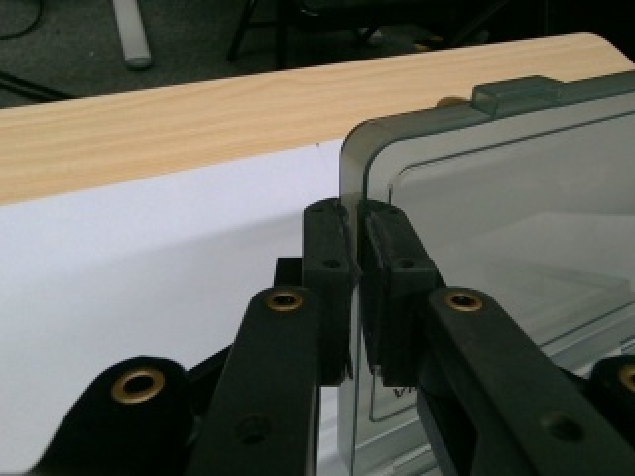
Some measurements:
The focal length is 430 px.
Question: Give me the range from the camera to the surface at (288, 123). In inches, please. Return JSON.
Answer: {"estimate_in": 12.9}

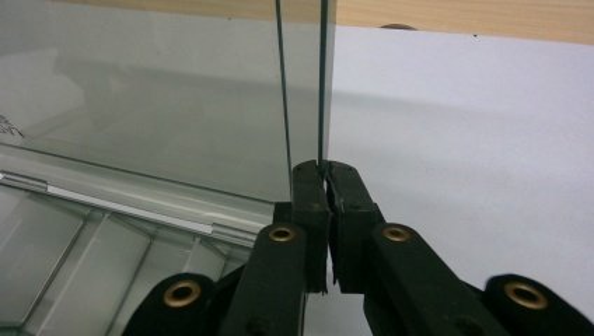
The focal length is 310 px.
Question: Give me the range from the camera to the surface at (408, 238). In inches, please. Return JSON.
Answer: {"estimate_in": 2.7}

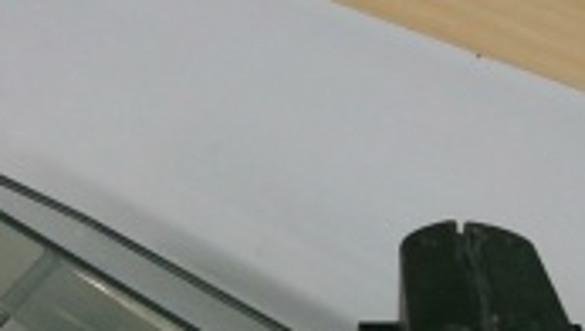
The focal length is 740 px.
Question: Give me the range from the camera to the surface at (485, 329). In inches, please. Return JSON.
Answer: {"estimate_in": 3.1}

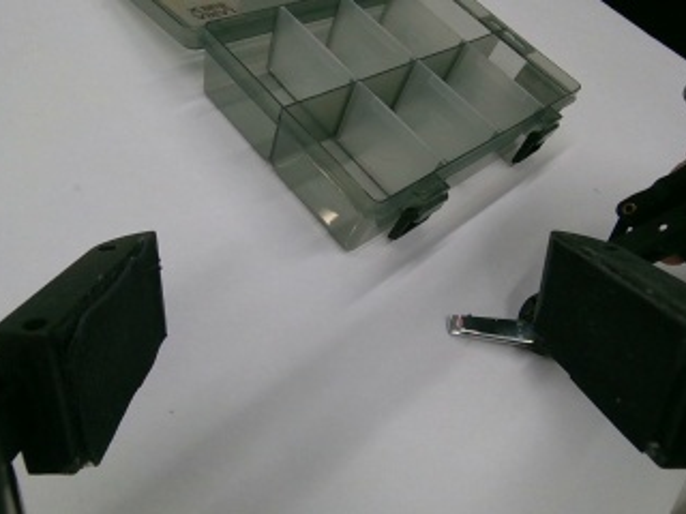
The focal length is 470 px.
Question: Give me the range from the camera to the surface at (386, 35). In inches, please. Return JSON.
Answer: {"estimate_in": 10.6}

